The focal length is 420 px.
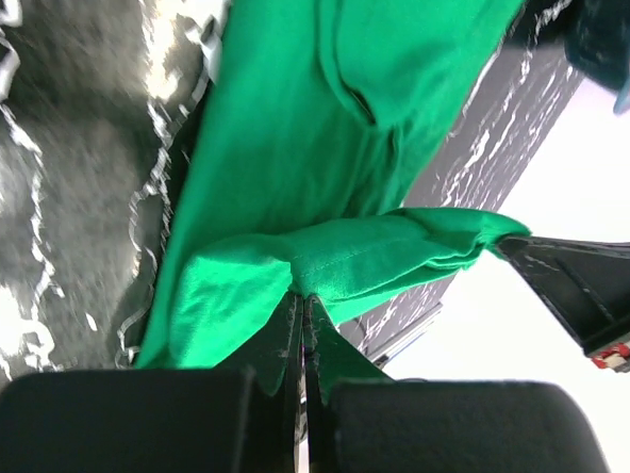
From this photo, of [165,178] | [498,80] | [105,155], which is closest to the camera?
[105,155]

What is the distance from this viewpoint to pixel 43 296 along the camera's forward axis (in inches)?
6.20

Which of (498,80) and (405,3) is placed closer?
(405,3)

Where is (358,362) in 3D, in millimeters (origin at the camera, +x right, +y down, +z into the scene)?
(9, 25, 83)

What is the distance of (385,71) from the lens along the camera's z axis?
0.205m

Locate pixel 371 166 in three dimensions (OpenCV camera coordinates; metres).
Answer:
(0.033, -0.040, 0.242)

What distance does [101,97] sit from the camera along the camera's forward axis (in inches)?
5.12

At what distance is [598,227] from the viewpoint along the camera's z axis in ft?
2.161

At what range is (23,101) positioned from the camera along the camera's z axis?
0.379ft

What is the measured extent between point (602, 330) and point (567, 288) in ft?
0.101

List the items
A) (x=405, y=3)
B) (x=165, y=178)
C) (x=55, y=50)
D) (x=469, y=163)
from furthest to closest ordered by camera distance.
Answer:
1. (x=469, y=163)
2. (x=405, y=3)
3. (x=165, y=178)
4. (x=55, y=50)

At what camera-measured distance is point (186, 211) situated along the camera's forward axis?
17.3cm

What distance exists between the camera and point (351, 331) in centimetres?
49.5

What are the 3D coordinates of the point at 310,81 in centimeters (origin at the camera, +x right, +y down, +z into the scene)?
(-0.2, -6.6, 17.9)

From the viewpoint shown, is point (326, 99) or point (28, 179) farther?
point (326, 99)

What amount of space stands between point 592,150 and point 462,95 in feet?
1.605

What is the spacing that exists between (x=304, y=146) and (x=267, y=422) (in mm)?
164

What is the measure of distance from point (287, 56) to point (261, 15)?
20 mm

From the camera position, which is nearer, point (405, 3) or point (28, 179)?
point (28, 179)

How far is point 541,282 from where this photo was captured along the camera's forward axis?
26.9 cm

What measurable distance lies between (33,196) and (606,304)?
299 millimetres

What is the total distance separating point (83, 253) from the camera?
159mm

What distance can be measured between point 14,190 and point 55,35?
0.049 metres
